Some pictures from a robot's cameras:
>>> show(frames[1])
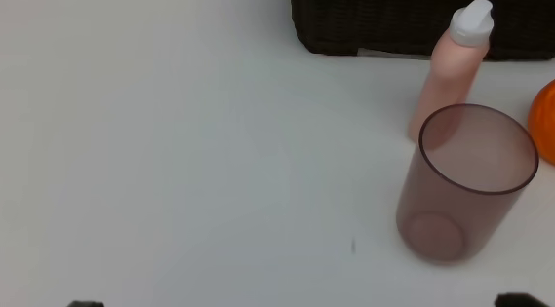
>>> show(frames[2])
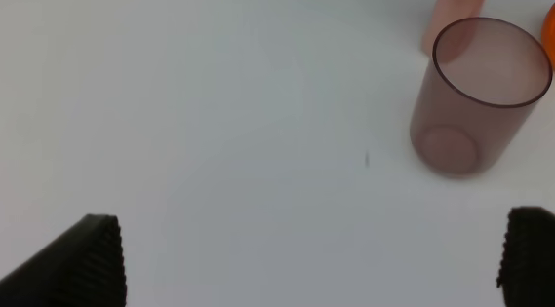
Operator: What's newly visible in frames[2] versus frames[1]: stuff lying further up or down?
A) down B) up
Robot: A
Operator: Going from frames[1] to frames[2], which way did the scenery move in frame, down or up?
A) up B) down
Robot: A
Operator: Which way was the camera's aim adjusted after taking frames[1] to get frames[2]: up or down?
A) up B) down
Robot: B
